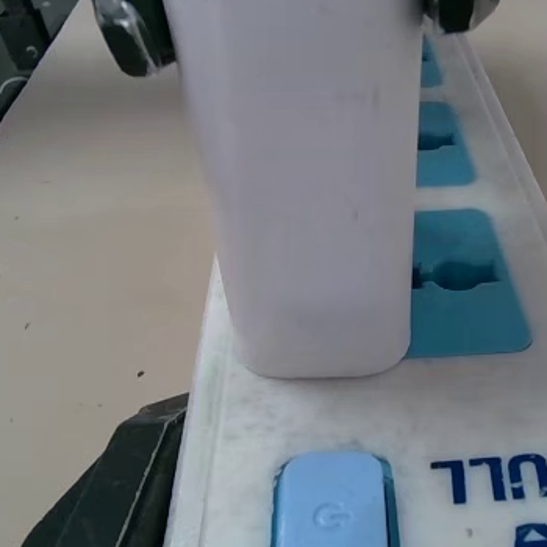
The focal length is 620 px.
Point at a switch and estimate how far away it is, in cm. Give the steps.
Location: (332, 530)
Endpoints: (275, 540), (388, 540)
Apparent size = 388 − 275 = 113 px
Physical size ≈ 1.2 cm
Distance = focal length × physical size / apparent size = 620 × 1.2 / 113 = 6.6 cm
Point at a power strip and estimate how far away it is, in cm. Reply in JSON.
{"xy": [543, 532], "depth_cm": 6.6}
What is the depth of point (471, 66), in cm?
13.5
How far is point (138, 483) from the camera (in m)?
0.07
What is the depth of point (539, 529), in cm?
6.6
